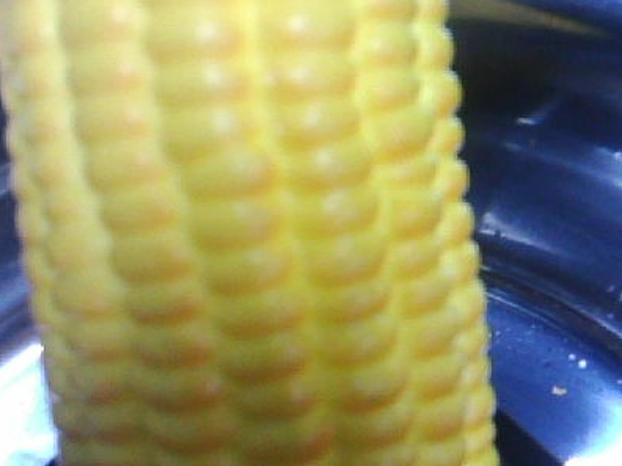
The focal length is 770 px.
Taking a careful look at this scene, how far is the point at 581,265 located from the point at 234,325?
0.089 metres

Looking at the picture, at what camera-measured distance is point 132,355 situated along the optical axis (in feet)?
0.230

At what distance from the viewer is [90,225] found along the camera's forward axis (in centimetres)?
6.9

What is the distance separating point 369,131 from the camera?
69mm

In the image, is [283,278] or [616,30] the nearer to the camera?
[283,278]

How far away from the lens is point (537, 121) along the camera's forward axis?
124mm

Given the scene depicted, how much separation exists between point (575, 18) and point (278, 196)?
56 millimetres

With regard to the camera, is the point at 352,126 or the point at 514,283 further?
the point at 514,283

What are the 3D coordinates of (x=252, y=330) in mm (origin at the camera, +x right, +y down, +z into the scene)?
(-5, 9, 67)

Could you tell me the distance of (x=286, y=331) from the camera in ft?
0.222

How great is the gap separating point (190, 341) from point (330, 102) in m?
0.024

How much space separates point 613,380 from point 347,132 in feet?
0.310

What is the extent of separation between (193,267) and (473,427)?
0.033 metres

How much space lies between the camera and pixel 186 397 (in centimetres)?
6.9

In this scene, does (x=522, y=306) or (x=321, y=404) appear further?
(x=522, y=306)

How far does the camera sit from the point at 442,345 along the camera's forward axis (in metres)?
0.074

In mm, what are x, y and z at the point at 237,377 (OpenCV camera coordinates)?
(-6, 13, 68)

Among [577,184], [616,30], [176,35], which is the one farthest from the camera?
[577,184]

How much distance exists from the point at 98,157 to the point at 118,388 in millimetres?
21

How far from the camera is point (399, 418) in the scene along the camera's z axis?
71 mm

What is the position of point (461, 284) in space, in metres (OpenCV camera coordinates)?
(0.015, 0.005, 0.077)

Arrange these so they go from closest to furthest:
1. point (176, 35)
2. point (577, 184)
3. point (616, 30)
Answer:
point (176, 35)
point (616, 30)
point (577, 184)

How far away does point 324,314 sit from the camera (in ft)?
0.225
